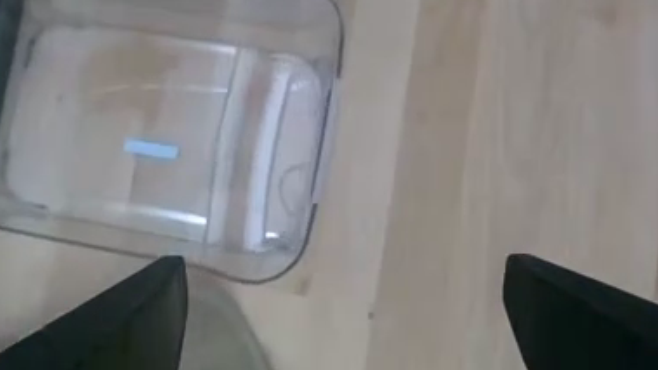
In three-dimensional space, how far apart are the spot at pixel (375, 169) and the spot at pixel (393, 42)?
Around 0.094 meters.
How far back from the lens is the spot at pixel (605, 186)?
Around 0.407 meters.
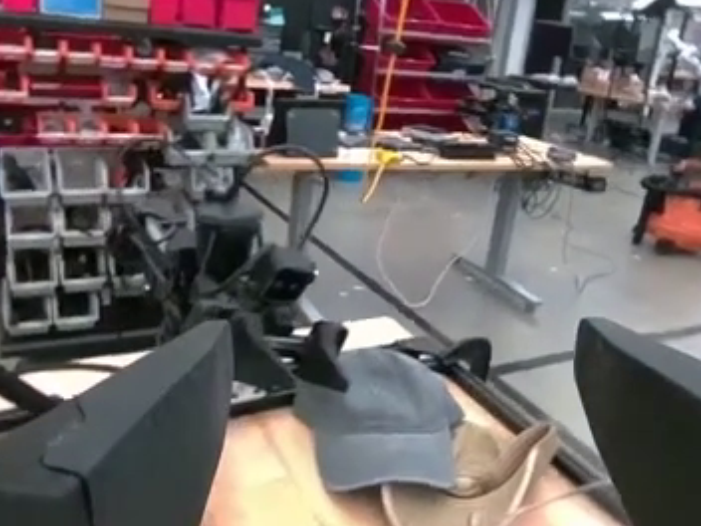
In three-dimensional space, how far apart are the spot at pixel (514, 150) and the spot at pixel (696, 62)?
Around 3.957 meters.
How far back from the lens is the spot at pixel (84, 76)?
Around 2.138 meters.
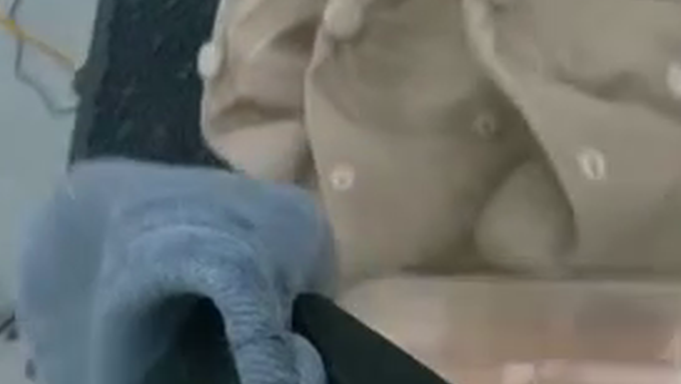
In three-dimensional space, how far apart are the spot at pixel (582, 253) and the spot at pixel (607, 96)?
Around 0.052 meters.
How far back from the lens is the spot at pixel (1, 115)?
Around 1.738 meters.
